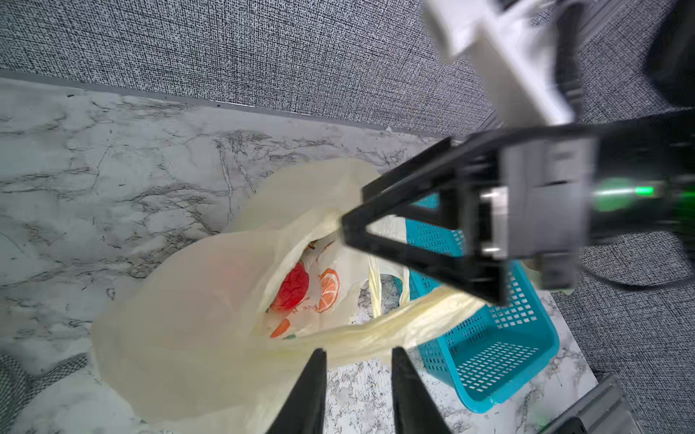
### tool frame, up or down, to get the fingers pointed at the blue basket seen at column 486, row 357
down

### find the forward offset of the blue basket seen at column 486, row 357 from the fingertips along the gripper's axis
22.2 centimeters

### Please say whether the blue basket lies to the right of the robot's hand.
yes

